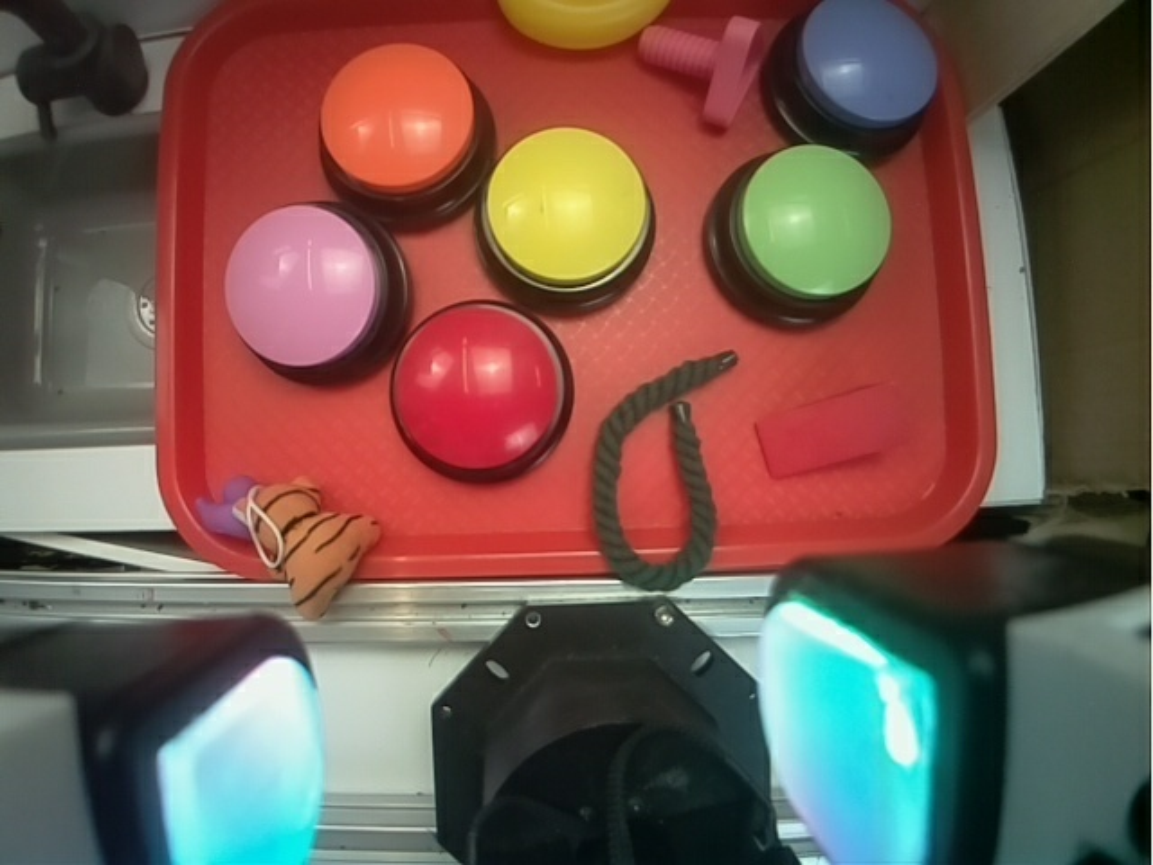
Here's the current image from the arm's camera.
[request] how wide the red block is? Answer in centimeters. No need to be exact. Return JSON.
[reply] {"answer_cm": 3}
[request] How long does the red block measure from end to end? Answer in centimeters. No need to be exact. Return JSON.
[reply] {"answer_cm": 7}
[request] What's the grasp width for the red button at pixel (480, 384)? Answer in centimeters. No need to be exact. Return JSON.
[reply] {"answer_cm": 8}
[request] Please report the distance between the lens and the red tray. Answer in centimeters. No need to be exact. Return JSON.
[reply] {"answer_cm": 29}
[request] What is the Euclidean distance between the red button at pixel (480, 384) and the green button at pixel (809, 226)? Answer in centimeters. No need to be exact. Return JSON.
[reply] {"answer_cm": 16}
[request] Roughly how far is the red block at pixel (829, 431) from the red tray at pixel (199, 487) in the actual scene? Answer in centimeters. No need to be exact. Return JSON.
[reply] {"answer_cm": 31}
